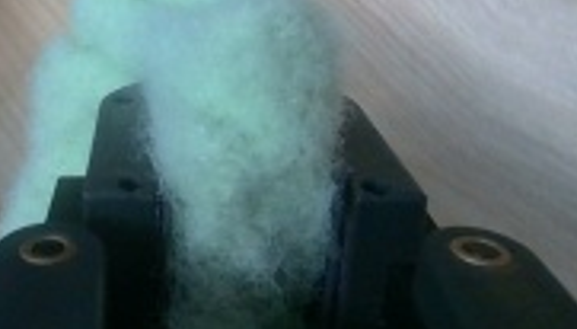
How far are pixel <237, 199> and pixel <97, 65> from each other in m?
About 0.029 m
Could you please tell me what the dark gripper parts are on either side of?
A pale green fluffy material
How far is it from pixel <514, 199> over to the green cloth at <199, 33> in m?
About 0.099 m
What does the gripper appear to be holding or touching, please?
Something soft, fuzzy and pale green
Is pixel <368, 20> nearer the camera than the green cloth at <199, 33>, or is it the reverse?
The green cloth at <199, 33>
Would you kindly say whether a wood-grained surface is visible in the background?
Yes, a wood-grained surface is visible in the background.
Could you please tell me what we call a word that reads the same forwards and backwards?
A palindrome
